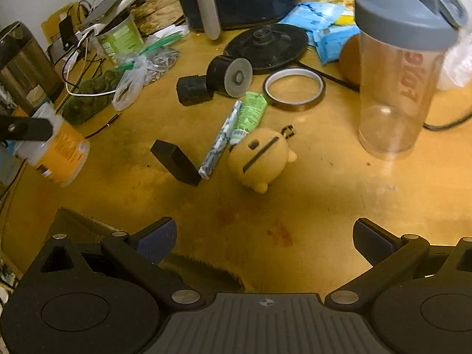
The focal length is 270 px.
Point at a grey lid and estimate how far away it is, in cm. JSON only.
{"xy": [406, 7], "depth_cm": 14.2}
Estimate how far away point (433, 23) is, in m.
0.14
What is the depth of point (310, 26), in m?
0.42
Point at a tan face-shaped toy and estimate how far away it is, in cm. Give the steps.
Position in the image: (261, 156)
Edge pixels: (246, 136), (282, 169)
Span in the image = sqrt((282 - 246)^2 + (169 - 136)^2) = 49 px
True span ≈ 5.1 cm
Distance from the camera = focal length * true span / span in the image = 270 * 5.1 / 49 = 28.1 cm
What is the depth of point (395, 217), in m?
0.24
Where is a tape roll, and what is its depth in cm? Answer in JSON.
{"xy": [229, 76], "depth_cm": 34.8}
